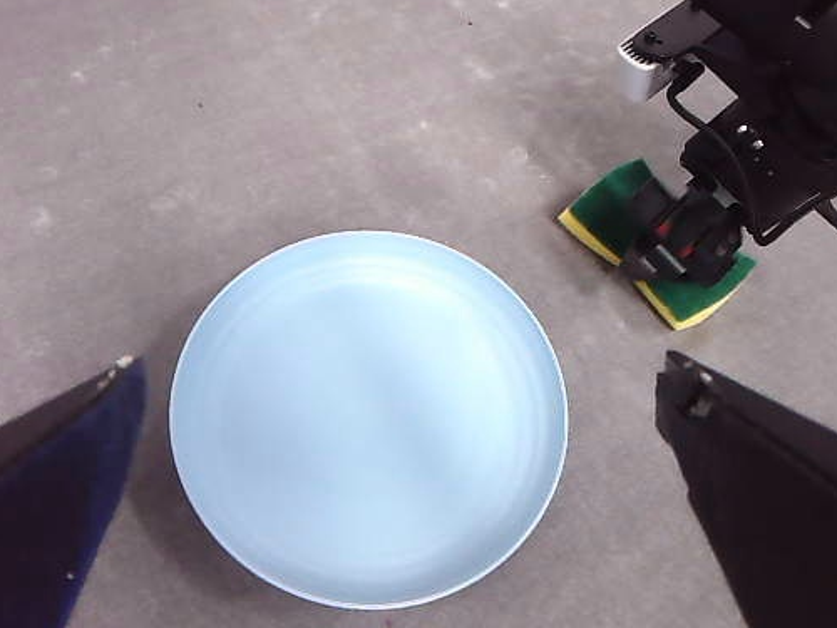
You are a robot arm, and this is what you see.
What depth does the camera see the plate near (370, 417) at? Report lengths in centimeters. 40 cm.
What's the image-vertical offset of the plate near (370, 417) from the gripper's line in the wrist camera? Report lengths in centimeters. Down 16 cm.
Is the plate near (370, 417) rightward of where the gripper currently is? No.
